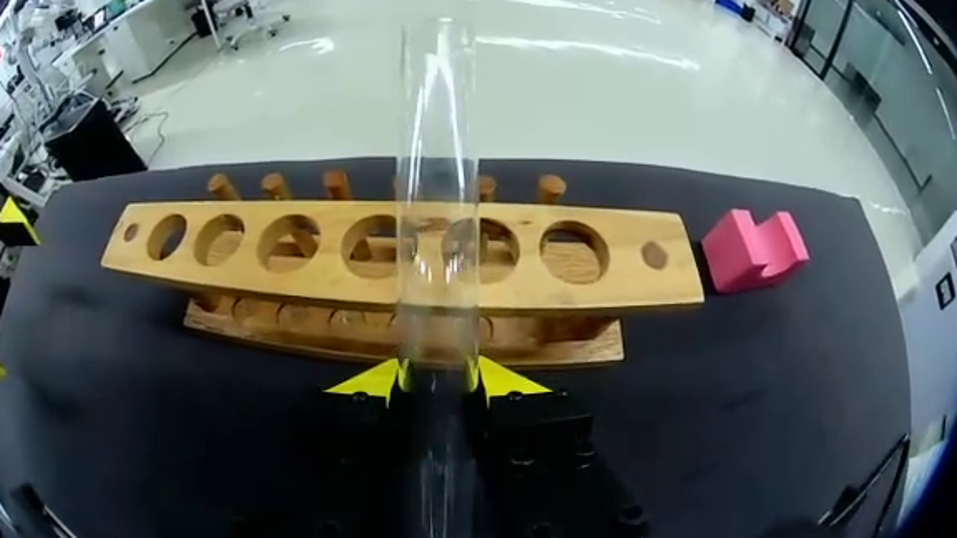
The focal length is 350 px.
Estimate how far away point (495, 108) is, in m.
1.56
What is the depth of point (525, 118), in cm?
152.3
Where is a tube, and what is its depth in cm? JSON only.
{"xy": [439, 224], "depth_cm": 8.6}
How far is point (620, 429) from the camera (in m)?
0.14
